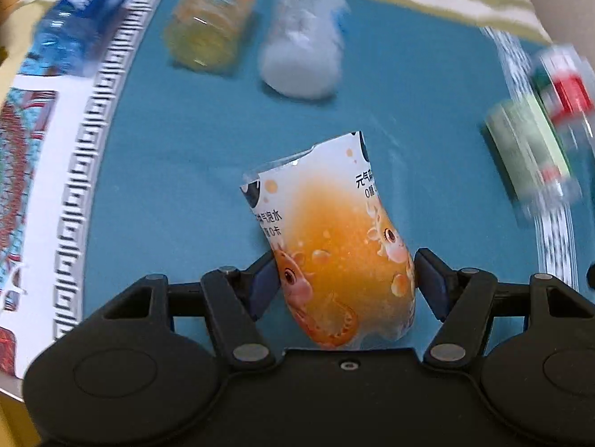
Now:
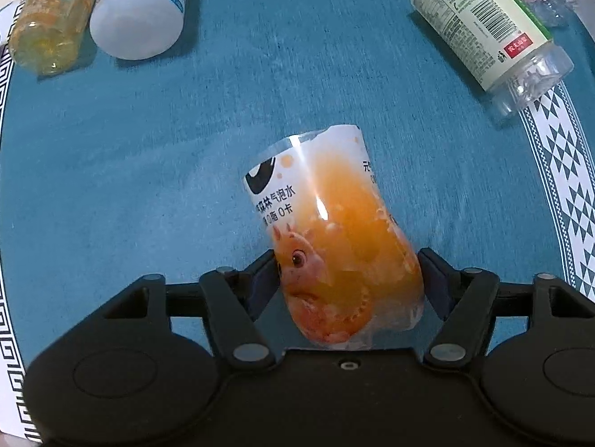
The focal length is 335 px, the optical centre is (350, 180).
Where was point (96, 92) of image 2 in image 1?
[236, 104]
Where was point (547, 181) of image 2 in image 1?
[542, 269]
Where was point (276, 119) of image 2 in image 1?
[383, 181]
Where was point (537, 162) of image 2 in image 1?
[538, 254]
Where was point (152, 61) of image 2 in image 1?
[293, 100]
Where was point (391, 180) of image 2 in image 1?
[447, 244]
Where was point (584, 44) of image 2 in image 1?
[591, 172]
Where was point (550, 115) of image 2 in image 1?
[554, 224]
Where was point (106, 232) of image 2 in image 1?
[228, 226]
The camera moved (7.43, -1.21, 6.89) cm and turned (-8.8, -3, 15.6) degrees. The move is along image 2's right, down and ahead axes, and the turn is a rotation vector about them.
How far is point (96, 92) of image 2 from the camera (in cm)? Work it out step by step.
Match in image 1: (236, 104)
Lens distortion: too large to triangulate
Depth ~ 16.6 cm
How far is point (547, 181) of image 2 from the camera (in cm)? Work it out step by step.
Match in image 1: (542, 269)
Lens distortion: too large to triangulate
Depth ~ 20.8 cm
